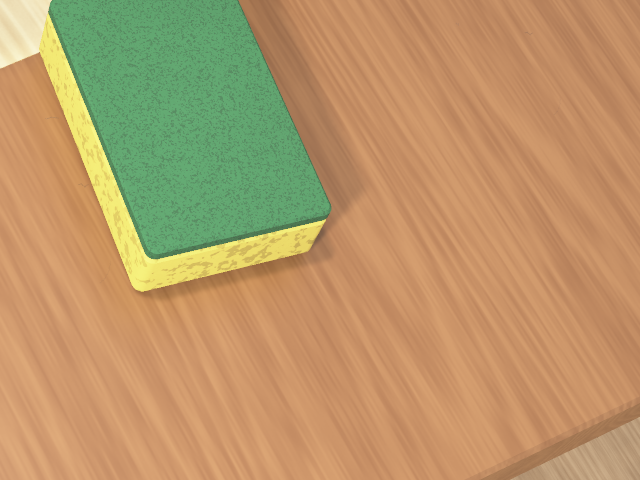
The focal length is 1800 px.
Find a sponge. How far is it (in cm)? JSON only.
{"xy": [182, 136], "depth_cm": 64.8}
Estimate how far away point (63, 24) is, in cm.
65.8
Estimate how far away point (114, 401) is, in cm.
62.4
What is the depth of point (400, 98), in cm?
72.3
